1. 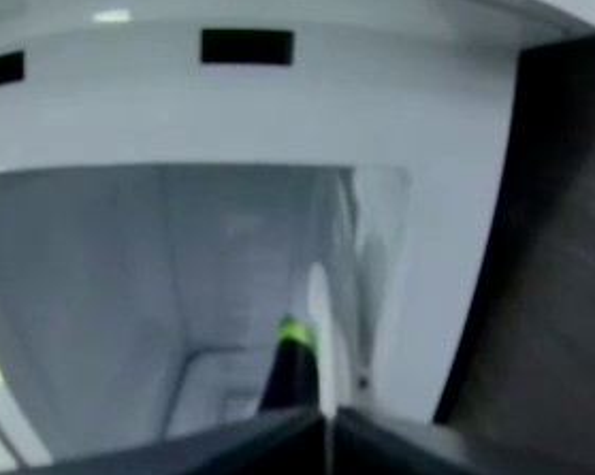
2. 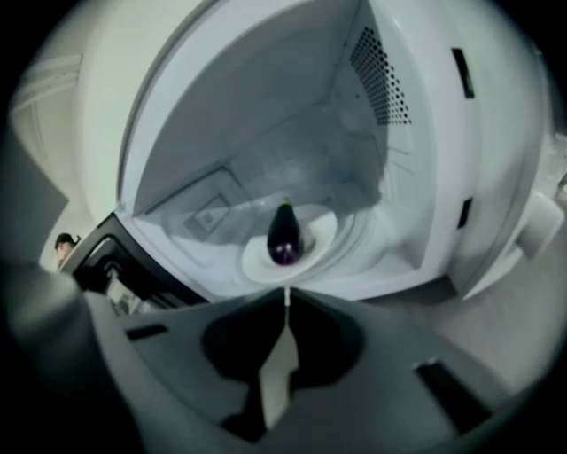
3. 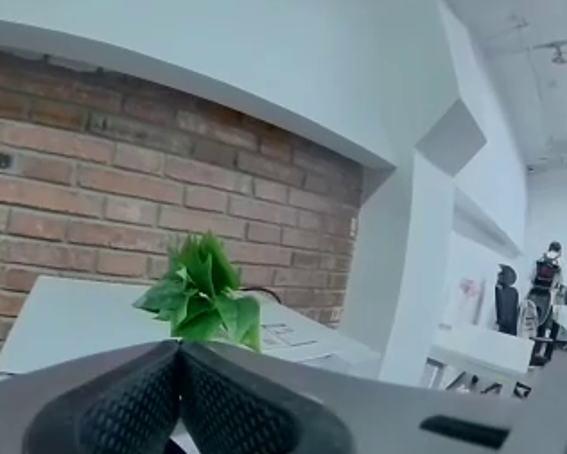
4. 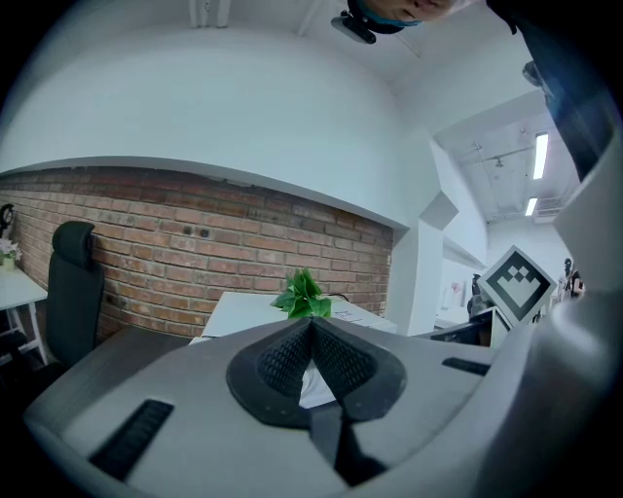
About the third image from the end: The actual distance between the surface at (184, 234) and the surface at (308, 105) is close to 329 mm.
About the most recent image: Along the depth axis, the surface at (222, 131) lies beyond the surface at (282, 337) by 328 mm.
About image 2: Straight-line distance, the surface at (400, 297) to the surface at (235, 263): 248 mm.
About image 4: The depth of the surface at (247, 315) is 292 mm.
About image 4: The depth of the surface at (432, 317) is 830 mm.
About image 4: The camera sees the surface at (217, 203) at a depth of 520 mm.
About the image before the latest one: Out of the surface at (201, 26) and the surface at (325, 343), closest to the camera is the surface at (325, 343).
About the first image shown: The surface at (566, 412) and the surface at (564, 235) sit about 56 mm from each other.
